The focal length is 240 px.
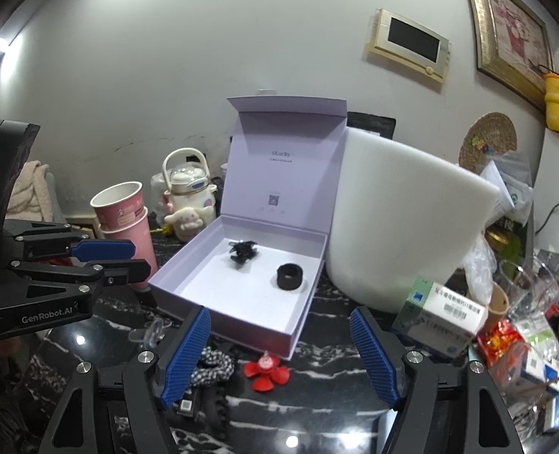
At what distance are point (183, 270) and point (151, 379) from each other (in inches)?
13.48

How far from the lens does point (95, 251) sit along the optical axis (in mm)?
146

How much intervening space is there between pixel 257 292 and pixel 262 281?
0.027 meters

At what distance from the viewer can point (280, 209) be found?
0.437m

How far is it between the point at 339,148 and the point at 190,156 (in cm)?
42.4

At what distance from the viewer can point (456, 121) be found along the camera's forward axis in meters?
0.501

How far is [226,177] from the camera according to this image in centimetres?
46.7

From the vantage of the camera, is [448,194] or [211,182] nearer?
[448,194]

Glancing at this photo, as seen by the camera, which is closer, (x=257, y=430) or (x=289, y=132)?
(x=257, y=430)

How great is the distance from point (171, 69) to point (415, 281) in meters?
0.781

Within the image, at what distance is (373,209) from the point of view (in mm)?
298

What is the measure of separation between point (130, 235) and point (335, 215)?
33.1 centimetres

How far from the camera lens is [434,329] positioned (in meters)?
0.241

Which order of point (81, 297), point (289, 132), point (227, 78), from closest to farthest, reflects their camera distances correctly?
point (81, 297)
point (289, 132)
point (227, 78)

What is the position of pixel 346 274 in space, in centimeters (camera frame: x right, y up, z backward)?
(10.7, -7.5, -35.8)

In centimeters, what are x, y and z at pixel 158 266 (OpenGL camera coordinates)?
(-23.9, -7.4, -41.7)

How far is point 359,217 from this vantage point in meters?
0.324

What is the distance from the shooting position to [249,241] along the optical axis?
43.9 centimetres

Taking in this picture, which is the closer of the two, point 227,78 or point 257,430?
point 257,430

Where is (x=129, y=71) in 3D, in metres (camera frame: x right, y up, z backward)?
(-0.488, 0.524, -0.525)

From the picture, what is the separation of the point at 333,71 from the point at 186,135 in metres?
0.454

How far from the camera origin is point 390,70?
1.562 feet

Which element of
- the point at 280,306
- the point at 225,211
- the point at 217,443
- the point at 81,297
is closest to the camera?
the point at 81,297
